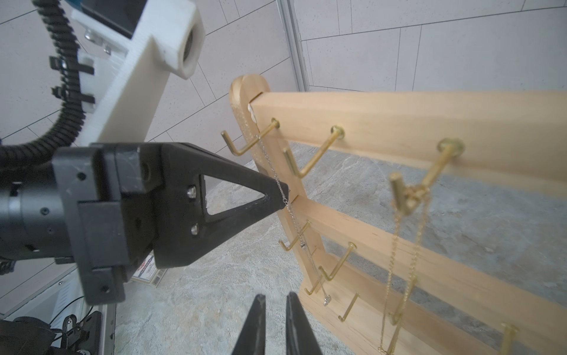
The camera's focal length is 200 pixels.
Am I to the right of the gold hook at (337,132), meaning I should slide left?
=> no
Is the gold hook at (337,132) beyond where the jaws end up after a 41mm advance along their pointing direction?
=> no
